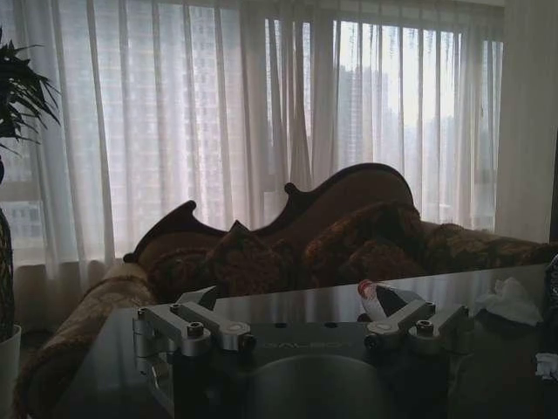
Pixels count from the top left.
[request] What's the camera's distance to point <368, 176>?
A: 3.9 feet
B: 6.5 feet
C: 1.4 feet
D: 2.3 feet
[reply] B
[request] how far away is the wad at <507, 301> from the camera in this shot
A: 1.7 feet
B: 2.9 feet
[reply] A
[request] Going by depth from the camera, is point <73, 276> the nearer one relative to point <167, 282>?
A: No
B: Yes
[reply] A
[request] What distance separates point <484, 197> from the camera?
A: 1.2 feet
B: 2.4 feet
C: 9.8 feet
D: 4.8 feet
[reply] C
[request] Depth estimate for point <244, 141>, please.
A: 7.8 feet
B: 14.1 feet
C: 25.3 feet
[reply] A
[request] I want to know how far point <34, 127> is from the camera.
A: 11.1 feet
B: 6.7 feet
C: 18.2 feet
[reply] B
